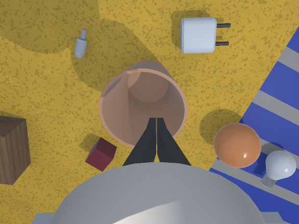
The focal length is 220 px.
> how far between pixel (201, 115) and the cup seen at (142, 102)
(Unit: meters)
0.081 m
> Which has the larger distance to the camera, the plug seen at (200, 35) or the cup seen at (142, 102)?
The cup
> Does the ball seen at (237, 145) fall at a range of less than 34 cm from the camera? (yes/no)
Yes
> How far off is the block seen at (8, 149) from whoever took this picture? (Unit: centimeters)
28.3 cm
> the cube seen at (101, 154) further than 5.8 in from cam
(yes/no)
Yes
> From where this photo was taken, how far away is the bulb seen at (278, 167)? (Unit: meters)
0.293 m
